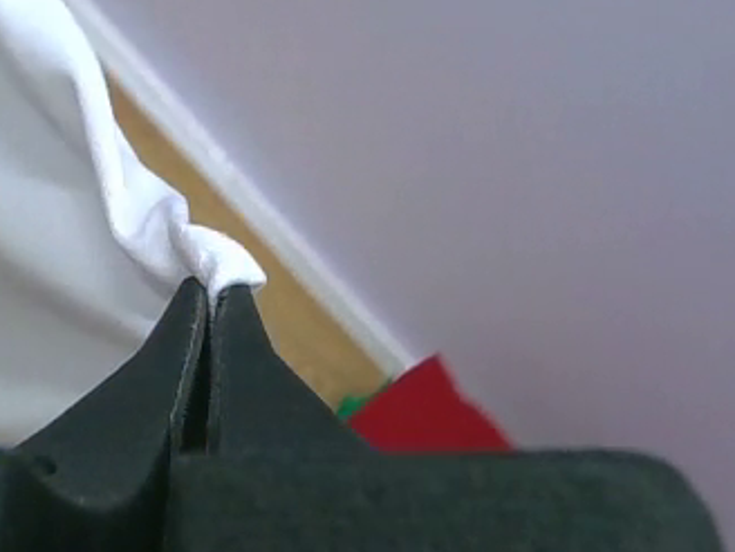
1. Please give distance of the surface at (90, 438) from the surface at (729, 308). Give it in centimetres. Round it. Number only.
59
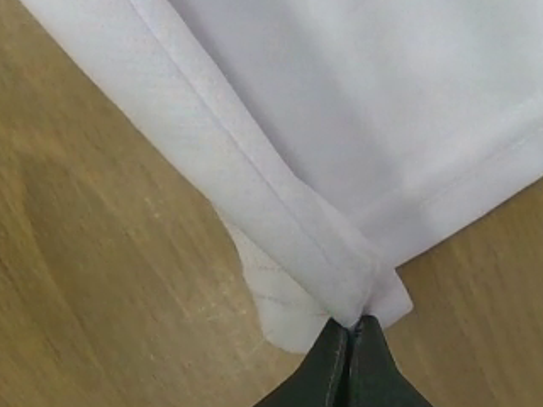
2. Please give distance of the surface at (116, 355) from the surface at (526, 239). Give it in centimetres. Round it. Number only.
12
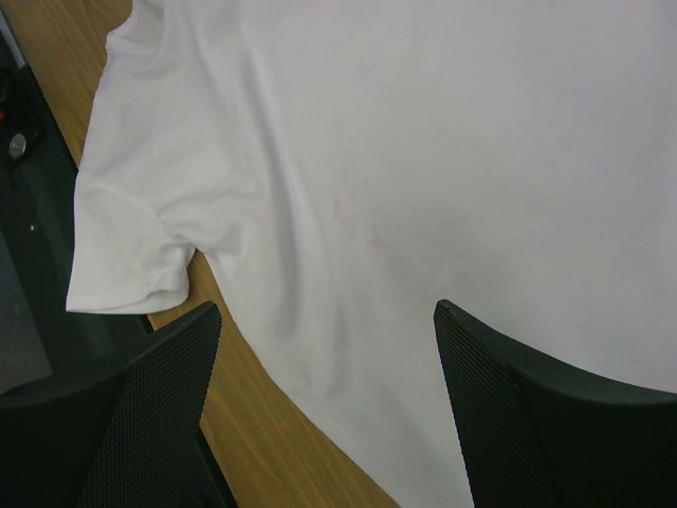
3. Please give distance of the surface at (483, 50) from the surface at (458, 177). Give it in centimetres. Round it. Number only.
8
